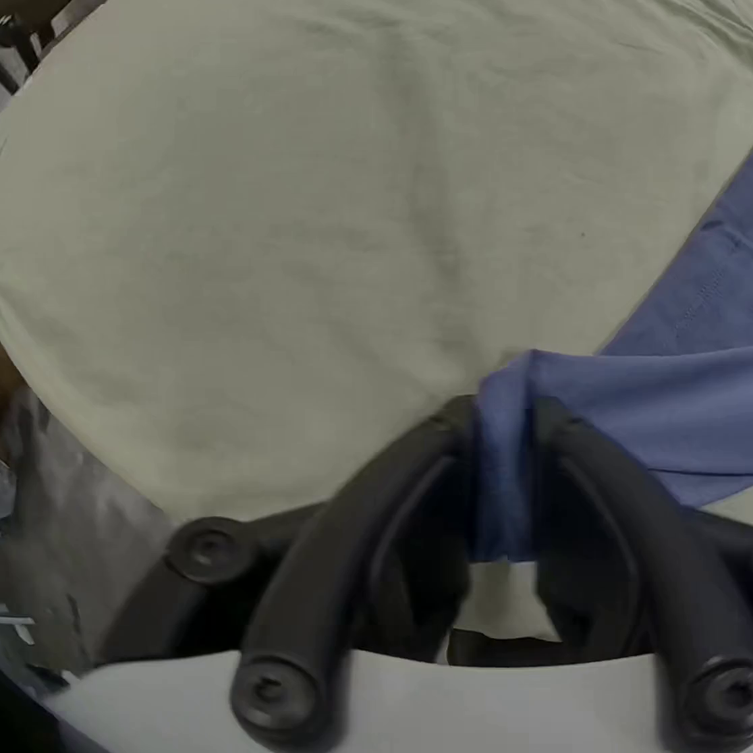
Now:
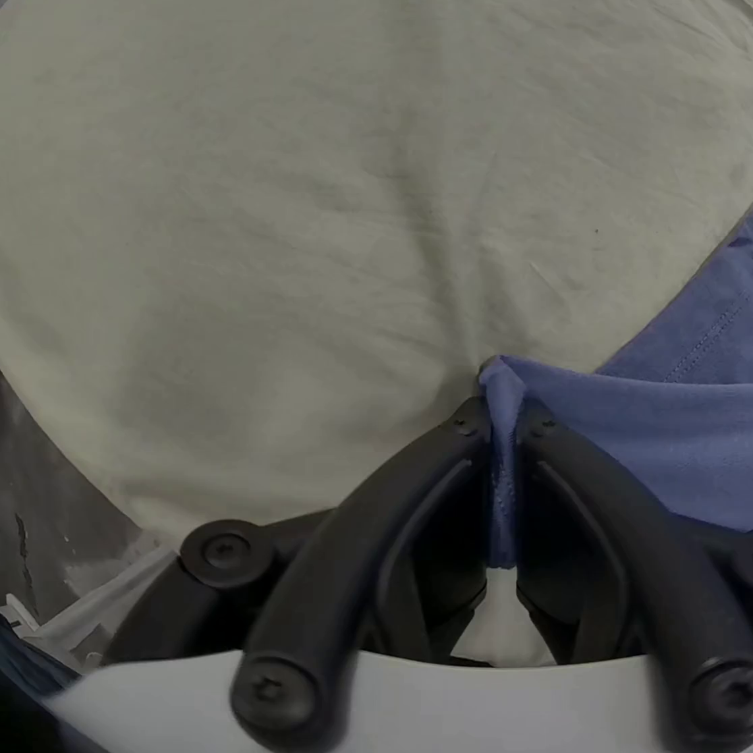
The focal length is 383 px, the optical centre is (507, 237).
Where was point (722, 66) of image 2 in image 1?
[679, 78]
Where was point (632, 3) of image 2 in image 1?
[590, 39]
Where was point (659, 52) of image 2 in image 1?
[620, 78]
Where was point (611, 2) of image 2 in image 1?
[572, 42]
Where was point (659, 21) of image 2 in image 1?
[617, 50]
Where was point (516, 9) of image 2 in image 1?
[490, 65]
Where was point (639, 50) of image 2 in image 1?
[601, 80]
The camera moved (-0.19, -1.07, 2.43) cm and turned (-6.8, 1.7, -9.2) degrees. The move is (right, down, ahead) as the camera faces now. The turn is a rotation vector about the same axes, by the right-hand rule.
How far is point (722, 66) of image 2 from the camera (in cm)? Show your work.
In image 1: (679, 78)
Lens distortion: too large to triangulate
Estimated depth: about 18.3 cm
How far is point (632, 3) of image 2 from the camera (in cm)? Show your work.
In image 1: (590, 39)
Lens distortion: too large to triangulate
Estimated depth: about 18.8 cm
